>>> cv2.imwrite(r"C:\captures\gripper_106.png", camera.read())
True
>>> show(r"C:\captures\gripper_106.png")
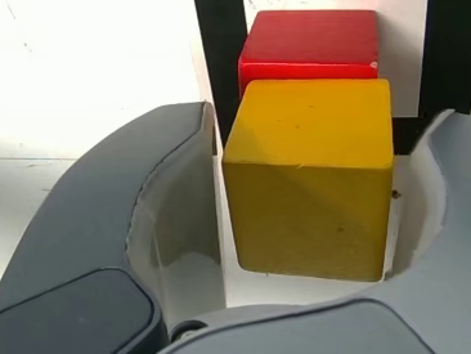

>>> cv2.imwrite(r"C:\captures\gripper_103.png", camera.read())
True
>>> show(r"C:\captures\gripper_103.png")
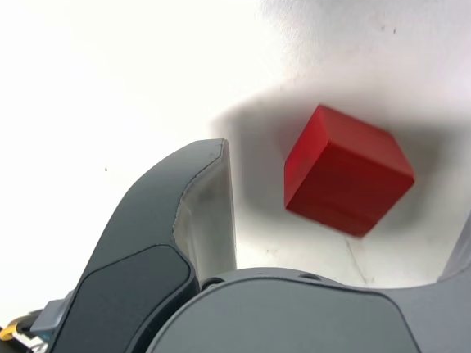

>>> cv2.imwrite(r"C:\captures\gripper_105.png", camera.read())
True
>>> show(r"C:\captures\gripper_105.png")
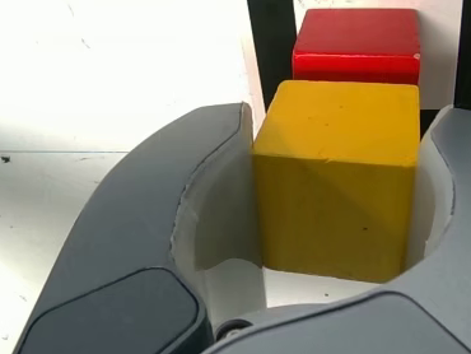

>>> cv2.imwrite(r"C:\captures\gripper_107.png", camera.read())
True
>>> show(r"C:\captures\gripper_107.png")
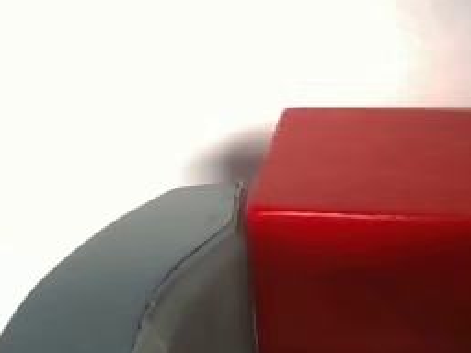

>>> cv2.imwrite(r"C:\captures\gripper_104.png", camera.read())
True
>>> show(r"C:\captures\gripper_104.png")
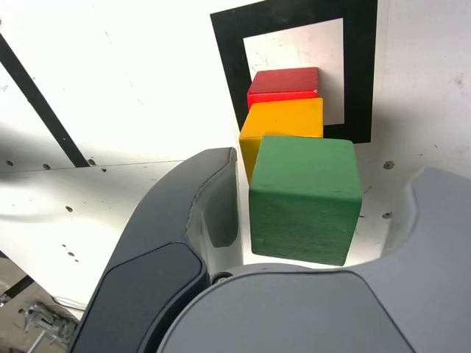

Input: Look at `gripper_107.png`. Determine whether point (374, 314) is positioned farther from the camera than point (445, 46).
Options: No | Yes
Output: No
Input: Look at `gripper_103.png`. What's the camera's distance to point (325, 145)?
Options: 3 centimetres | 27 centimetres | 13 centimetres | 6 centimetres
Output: 13 centimetres
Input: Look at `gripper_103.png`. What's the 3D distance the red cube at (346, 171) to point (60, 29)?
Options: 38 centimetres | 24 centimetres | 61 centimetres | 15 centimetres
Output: 15 centimetres
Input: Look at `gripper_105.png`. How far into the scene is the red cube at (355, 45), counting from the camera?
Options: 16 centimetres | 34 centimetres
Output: 16 centimetres
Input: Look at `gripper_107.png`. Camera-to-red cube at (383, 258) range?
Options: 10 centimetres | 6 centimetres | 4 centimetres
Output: 10 centimetres
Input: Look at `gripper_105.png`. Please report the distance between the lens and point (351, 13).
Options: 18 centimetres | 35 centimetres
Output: 18 centimetres
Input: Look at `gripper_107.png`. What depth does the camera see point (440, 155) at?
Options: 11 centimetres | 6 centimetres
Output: 11 centimetres
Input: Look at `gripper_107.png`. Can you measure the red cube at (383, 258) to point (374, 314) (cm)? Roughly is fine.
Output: 1 centimetre
